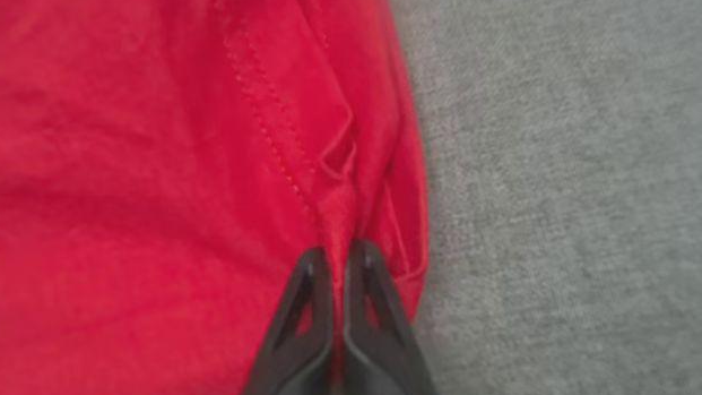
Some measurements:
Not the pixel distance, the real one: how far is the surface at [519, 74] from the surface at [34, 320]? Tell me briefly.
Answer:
Somewhere around 10.3 cm.
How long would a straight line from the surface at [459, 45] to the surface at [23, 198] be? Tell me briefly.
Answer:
About 9.1 cm.
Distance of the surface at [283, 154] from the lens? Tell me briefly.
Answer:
Approximately 10.5 cm.
